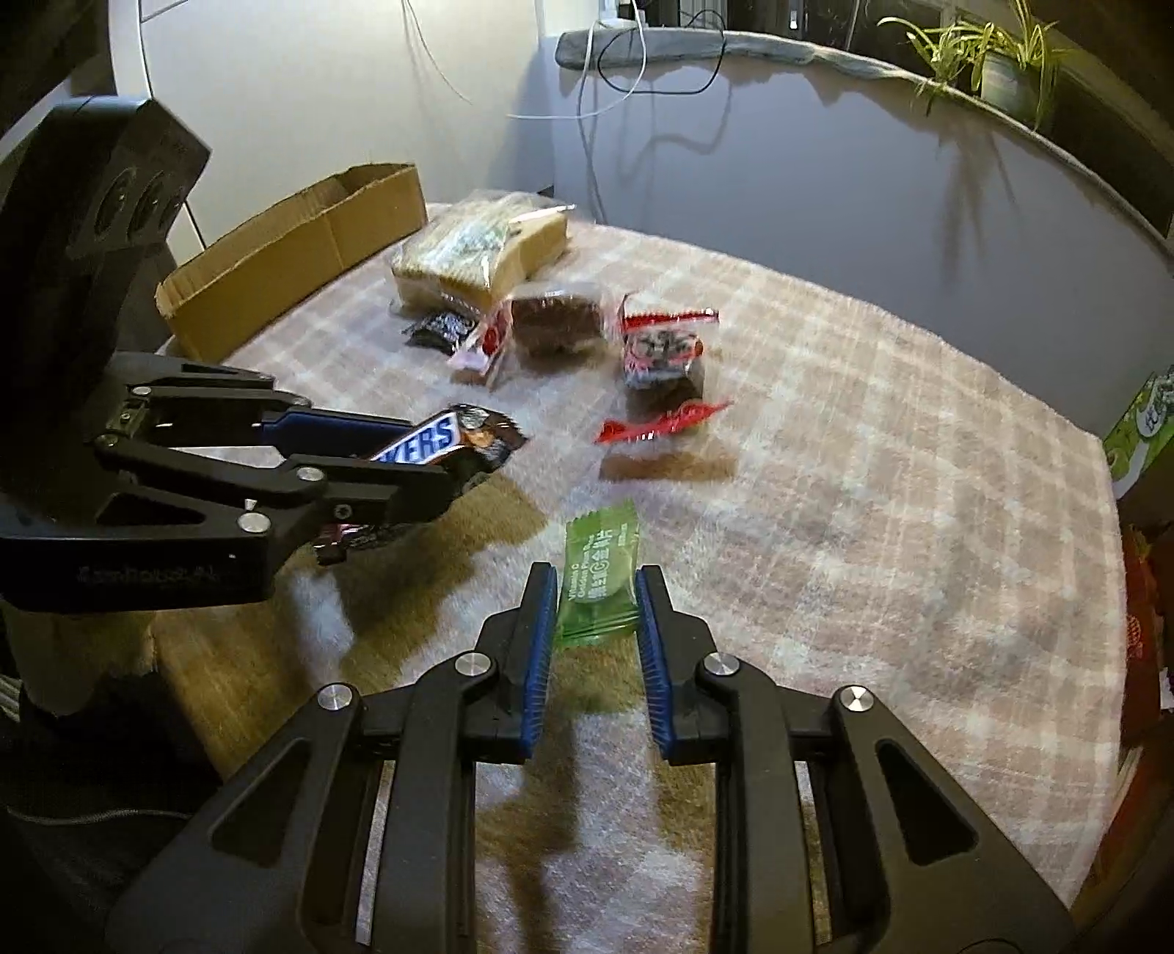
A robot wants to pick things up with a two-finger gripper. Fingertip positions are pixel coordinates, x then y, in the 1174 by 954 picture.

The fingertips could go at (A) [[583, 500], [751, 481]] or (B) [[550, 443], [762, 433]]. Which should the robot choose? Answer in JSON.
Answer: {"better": "B", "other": "misses"}

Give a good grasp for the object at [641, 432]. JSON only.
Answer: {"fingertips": [[579, 451], [735, 436]]}

